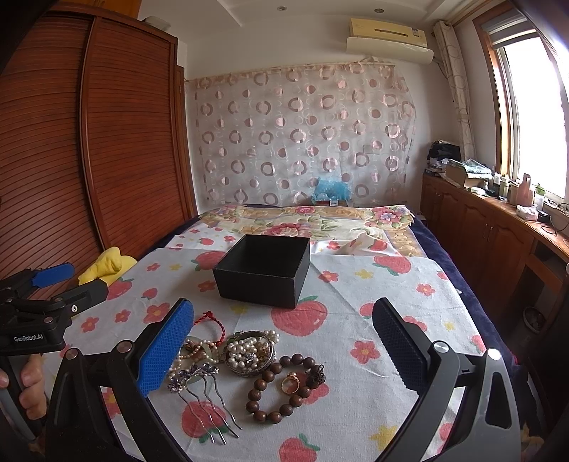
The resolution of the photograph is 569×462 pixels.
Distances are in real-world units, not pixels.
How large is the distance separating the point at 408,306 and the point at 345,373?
0.153 metres

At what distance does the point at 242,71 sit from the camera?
1.721 m

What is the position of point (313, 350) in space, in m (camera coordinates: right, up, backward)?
(0.036, -0.134, -0.239)

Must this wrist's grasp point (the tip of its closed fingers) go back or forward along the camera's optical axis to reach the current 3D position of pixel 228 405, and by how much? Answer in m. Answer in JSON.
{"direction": "forward", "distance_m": 0.045}

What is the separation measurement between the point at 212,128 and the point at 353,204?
5.503 feet

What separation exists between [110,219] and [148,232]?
0.288m

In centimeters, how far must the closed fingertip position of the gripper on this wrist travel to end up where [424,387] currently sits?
9.3

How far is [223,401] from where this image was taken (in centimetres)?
17.8

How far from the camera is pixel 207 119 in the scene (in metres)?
1.982

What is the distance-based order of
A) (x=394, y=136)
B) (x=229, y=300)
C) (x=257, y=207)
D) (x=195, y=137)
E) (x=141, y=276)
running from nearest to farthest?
(x=229, y=300)
(x=141, y=276)
(x=257, y=207)
(x=394, y=136)
(x=195, y=137)

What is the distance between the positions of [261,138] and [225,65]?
958mm

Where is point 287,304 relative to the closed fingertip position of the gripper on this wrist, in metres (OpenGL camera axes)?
(0.005, -0.056, -0.177)

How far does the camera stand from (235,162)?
215.1 centimetres

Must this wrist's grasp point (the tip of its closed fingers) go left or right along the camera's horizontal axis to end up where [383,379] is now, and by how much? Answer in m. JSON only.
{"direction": "right", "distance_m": 0.109}

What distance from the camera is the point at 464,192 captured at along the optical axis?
1171mm

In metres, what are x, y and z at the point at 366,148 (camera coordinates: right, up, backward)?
(0.795, 0.877, -1.881)

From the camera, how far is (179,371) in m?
0.206

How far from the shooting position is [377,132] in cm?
177.5

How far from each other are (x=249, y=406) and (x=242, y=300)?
0.587ft

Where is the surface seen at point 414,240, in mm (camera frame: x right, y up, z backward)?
(699, -6, -1024)

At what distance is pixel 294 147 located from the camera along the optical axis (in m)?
2.007

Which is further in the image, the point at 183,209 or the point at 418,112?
the point at 418,112

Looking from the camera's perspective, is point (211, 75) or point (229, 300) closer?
point (229, 300)

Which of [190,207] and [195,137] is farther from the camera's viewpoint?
[195,137]

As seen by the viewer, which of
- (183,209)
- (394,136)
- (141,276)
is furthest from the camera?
(394,136)

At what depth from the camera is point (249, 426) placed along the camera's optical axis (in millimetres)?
152

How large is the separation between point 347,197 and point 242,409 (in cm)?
204.4
